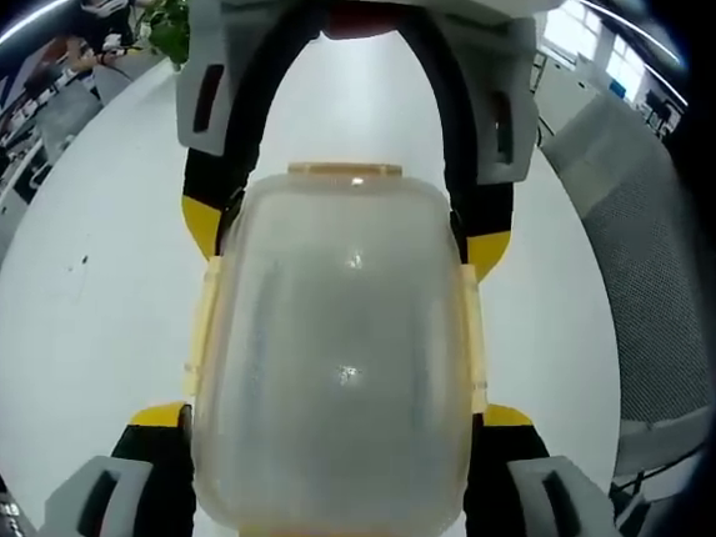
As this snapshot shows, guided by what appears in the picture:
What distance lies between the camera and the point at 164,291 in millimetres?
173

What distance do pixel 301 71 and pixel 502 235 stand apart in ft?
1.525

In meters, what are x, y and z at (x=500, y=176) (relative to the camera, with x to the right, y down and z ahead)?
(0.051, -0.033, 0.081)

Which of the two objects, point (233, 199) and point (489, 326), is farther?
point (489, 326)

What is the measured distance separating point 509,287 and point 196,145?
0.215 meters

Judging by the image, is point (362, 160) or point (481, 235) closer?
point (481, 235)

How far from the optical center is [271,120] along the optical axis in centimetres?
28.3

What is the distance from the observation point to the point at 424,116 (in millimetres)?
294

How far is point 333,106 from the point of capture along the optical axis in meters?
0.298

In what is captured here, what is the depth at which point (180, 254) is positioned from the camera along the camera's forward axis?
0.189m

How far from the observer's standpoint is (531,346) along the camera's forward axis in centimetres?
16.1

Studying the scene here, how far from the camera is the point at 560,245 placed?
8.18 inches

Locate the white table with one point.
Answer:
[88, 305]

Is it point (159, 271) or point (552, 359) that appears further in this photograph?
point (159, 271)

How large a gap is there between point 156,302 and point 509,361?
273 millimetres

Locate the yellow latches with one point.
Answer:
[205,324]

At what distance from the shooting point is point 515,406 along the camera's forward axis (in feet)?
0.462

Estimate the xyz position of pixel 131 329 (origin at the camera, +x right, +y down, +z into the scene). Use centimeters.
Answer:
(-18.7, 4.8, 15.6)

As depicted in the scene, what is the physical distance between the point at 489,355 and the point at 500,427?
0.091 m
